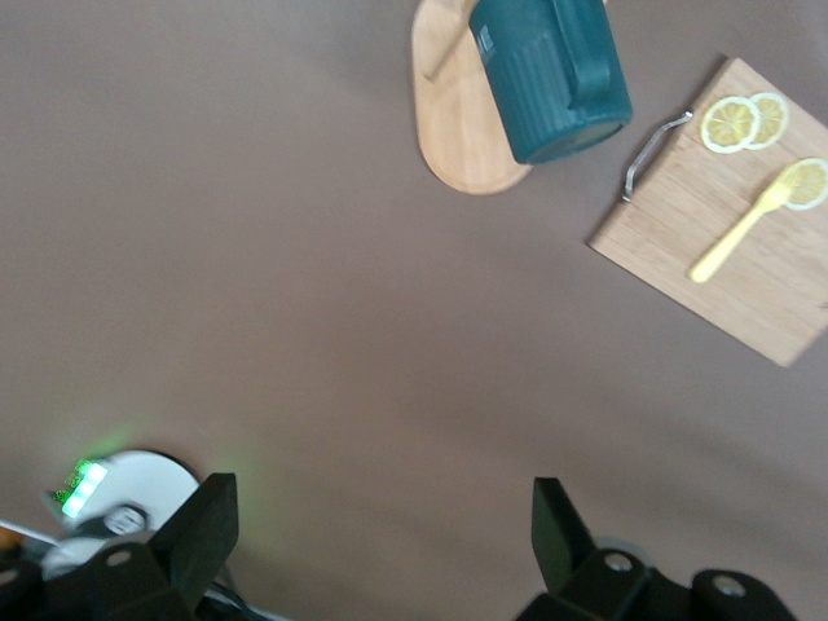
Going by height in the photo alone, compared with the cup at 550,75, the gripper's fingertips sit lower.
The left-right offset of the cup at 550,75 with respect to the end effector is 8.6 cm to the right.
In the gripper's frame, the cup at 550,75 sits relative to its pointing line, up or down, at 18.8 cm up.
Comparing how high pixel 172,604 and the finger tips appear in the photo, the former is lower.
